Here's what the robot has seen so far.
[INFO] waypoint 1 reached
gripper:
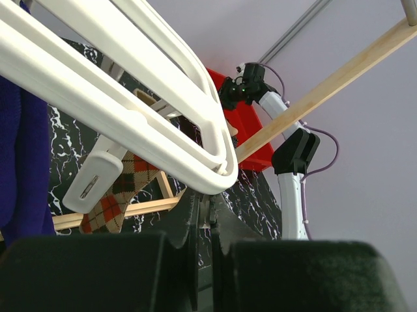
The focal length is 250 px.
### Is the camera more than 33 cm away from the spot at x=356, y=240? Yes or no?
yes

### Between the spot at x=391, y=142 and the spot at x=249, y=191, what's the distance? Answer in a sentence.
The segment joining the spot at x=391, y=142 and the spot at x=249, y=191 has a length of 45.8 cm.

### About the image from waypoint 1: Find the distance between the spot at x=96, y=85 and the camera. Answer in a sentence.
Seen from the camera, the spot at x=96, y=85 lies at a depth of 8.6 cm.

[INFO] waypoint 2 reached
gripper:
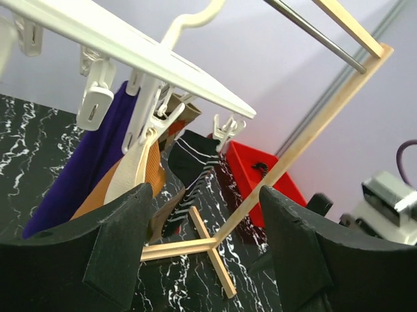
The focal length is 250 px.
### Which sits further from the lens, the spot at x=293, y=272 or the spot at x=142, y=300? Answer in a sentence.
In this photo, of the spot at x=142, y=300 and the spot at x=293, y=272, the more distant one is the spot at x=142, y=300.

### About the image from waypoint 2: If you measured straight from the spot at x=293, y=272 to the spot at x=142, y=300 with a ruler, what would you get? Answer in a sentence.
Going straight from the spot at x=293, y=272 to the spot at x=142, y=300 covers 51.5 cm.

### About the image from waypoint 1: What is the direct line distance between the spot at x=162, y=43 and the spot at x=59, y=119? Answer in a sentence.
Between the spot at x=162, y=43 and the spot at x=59, y=119, the distance is 51.1 cm.

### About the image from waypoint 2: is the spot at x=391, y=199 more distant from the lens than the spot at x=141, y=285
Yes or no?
no

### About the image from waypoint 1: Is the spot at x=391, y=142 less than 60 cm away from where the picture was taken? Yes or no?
no

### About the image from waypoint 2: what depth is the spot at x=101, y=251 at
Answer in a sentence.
The spot at x=101, y=251 sits 8.1 cm from the camera.

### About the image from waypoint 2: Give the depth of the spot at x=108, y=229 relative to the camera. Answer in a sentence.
Looking through the camera, the spot at x=108, y=229 is about 8.8 cm away.

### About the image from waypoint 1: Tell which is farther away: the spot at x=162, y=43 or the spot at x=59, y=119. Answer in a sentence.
Ranking the spot at x=162, y=43 and the spot at x=59, y=119 by depth, the farther comes out as the spot at x=59, y=119.

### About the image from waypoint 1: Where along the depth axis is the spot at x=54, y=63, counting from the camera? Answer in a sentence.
From the lens, the spot at x=54, y=63 is about 7.6 cm away.

